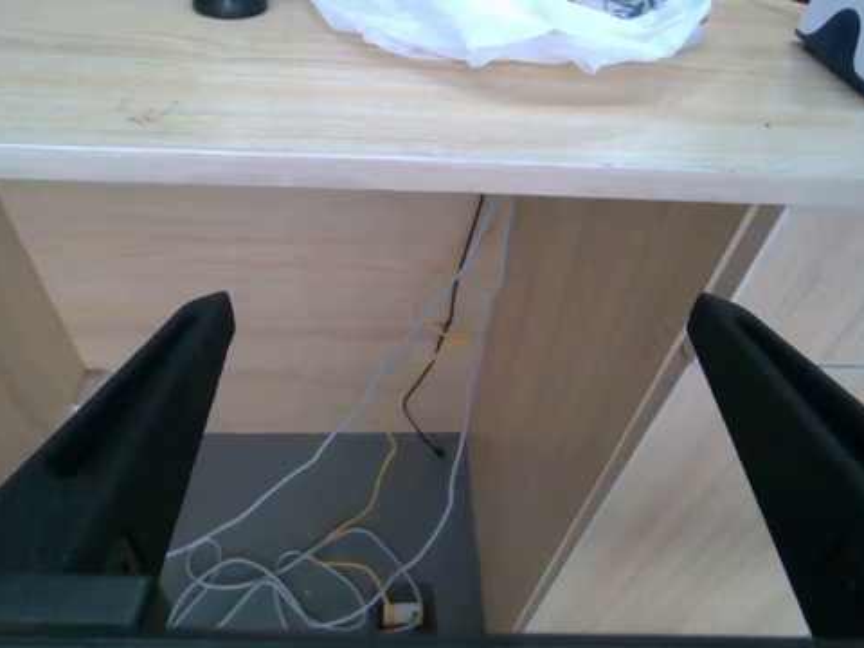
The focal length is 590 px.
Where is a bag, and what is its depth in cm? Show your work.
Position in the image: (513, 27)
Opposite edges: (362, 36), (695, 36)
Apparent size = 695 − 362 = 333 px
Physical size ≈ 20.9 cm
Distance from the camera = focal length × physical size / apparent size = 590 × 20.9 / 333 = 37.0 cm
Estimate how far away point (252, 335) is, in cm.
105.7
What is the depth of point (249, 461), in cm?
124.1
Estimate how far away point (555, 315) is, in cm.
69.7
